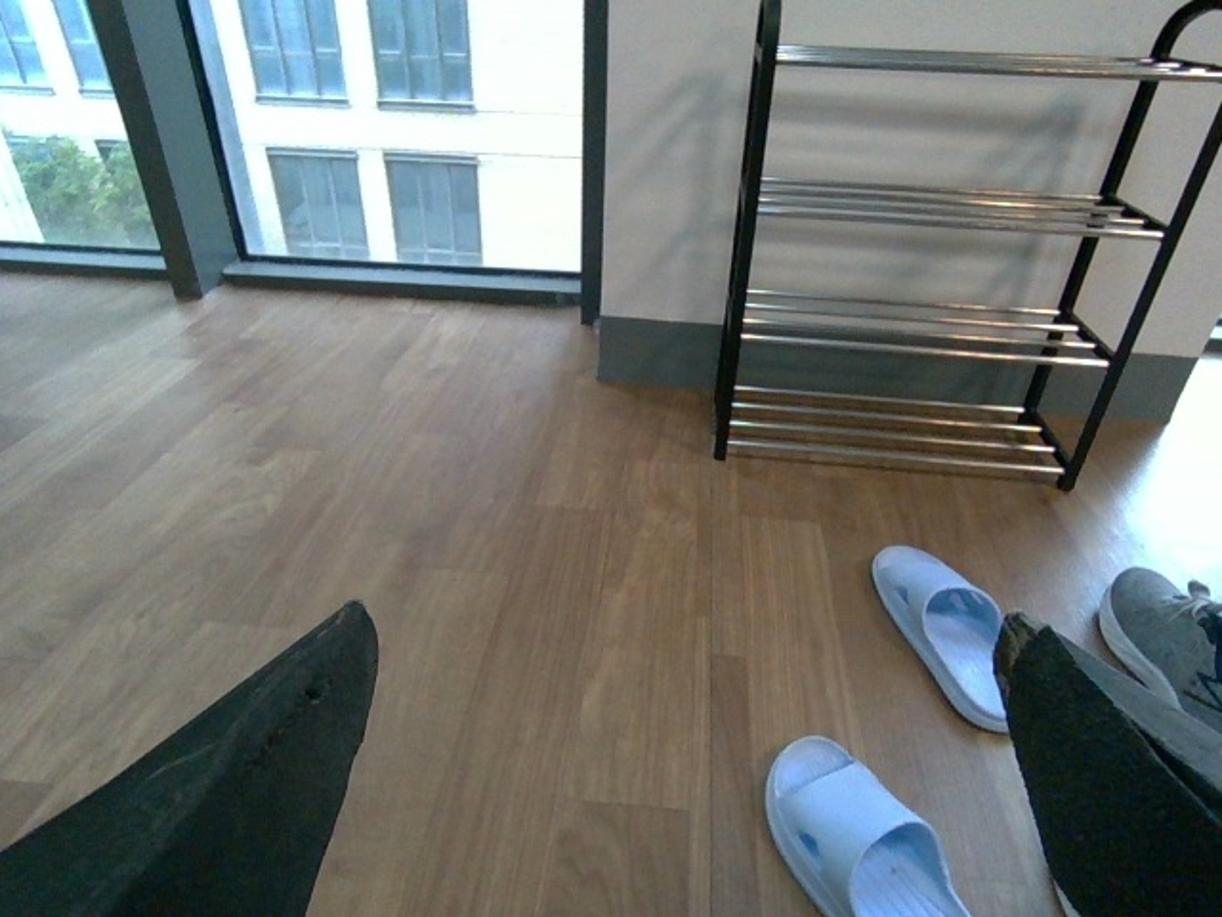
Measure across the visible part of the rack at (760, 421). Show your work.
True size ≈ 50.4 cm
Edges: (737, 207), (1174, 248)
Apparent size = √((1174 − 737)² + (248 − 207)²) = 439 px
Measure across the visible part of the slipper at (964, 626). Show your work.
True size ≈ 9.7 cm
Edges: (921, 657), (995, 605)
Apparent size = √((995 − 921)² + (657 − 605)²) = 90 px
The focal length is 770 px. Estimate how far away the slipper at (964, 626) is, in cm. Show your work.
Distance from the camera = focal length × true size ÷ apparent size = 770 × 9.7 ÷ 90 = 83.0 cm
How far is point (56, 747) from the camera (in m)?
0.660
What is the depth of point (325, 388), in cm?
128.3
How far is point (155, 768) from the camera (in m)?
0.069
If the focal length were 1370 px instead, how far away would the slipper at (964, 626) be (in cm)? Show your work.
Distance from the camera = focal length × true size ÷ apparent size = 1370 × 9.7 ÷ 90 = 147.7 cm
